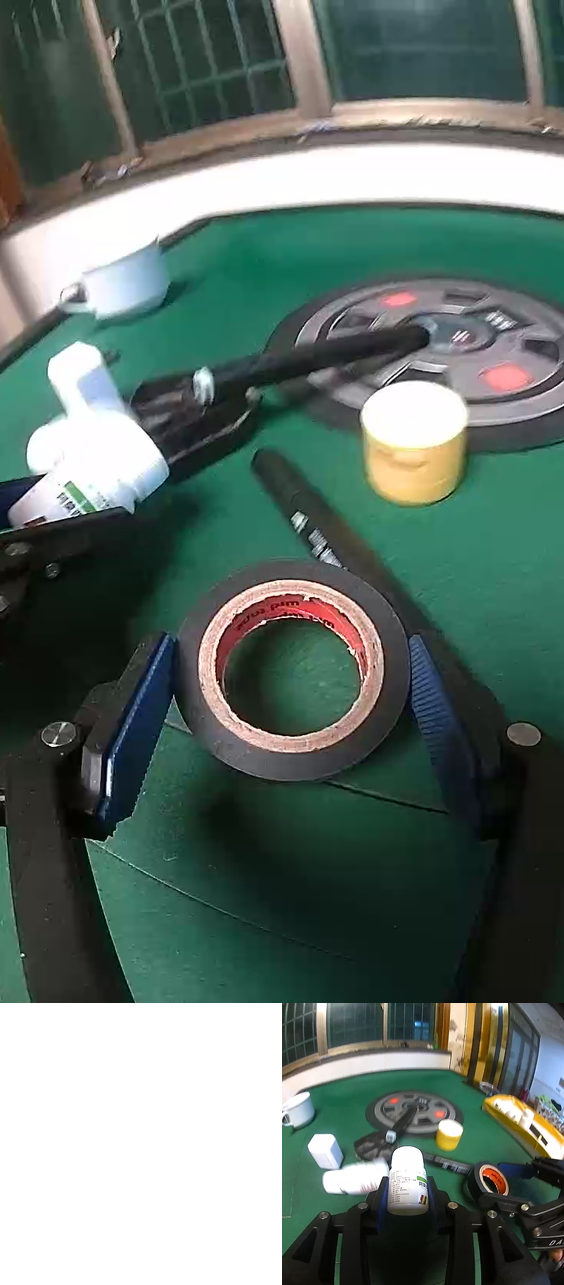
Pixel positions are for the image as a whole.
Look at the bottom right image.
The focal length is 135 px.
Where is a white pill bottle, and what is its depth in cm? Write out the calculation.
Location: (407, 1178)
Opposite edges: (388, 1180), (427, 1180)
Size in the image = 427 - 388 = 39 px
Physical size ≈ 3.1 cm
Distance from the camera = focal length × physical size / size in the image = 135 × 3.1 / 39 = 10.7 cm
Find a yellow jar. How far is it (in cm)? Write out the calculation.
Location: (448, 1137)
Opposite edges: (436, 1131), (460, 1139)
Size in the image = √((460 - 436)² + (1139 - 1131)²) = 25 px
Physical size ≈ 3.8 cm
Distance from the camera = focal length × physical size / size in the image = 135 × 3.8 / 25 = 20.5 cm
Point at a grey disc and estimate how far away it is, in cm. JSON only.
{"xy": [423, 1128], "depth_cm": 24.4}
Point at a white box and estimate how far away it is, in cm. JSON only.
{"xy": [326, 1150], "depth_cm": 14.3}
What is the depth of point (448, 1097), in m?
0.373
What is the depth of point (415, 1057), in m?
1.176
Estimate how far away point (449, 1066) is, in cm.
138.0
